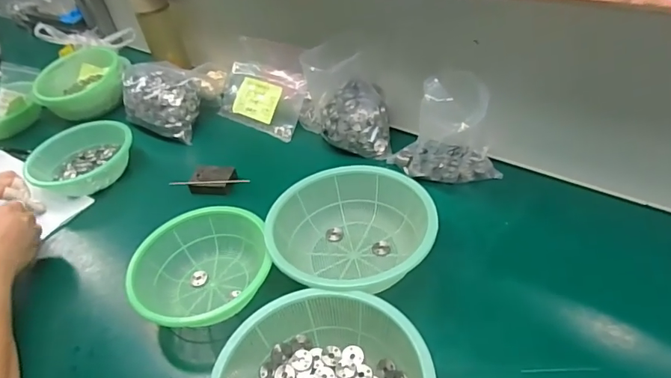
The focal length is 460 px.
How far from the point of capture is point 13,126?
882 millimetres

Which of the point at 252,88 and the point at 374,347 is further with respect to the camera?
the point at 252,88

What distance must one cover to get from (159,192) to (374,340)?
0.494 metres

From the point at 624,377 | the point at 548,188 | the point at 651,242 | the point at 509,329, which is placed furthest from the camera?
the point at 548,188

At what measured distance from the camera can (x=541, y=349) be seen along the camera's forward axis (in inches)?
17.45

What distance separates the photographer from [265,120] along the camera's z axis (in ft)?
2.560

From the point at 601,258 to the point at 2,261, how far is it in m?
0.684

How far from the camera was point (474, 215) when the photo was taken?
576 millimetres

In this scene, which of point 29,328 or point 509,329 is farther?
point 29,328

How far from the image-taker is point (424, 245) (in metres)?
0.473

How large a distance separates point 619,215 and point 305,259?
370mm

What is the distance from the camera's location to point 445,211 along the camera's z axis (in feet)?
1.916

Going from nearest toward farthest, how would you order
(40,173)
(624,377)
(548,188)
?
(624,377)
(548,188)
(40,173)

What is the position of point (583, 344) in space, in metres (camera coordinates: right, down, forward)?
(0.234, 0.147, 0.440)

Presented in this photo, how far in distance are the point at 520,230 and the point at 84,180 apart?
2.139 feet

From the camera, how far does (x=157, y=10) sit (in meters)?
0.903

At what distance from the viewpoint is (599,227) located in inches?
21.08

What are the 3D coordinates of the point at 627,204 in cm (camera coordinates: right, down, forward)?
(34.9, 1.9, 55.9)

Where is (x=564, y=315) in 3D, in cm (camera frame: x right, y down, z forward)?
(23.0, 12.7, 46.8)

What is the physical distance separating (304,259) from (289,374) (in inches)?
5.80

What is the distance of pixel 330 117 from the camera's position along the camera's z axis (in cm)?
67.4

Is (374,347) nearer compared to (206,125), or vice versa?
(374,347)

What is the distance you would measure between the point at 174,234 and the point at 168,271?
0.158 ft
